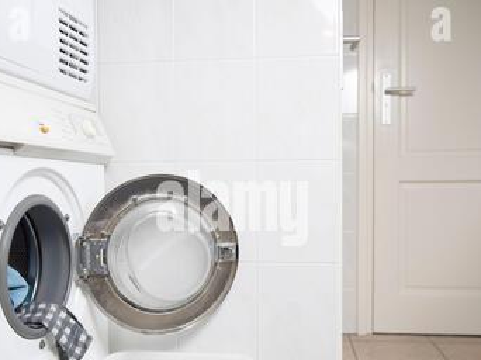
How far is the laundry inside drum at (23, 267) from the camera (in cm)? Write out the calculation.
Opposite edges: (23, 216), (23, 304)
Physical size ≈ 21.0 cm
Size in pixels = 304 - 216 = 88 px
Focal length ≈ 570 px
Depth = focal length · physical size / size in pixels = 570 · 21.0 / 88 = 136.0 cm
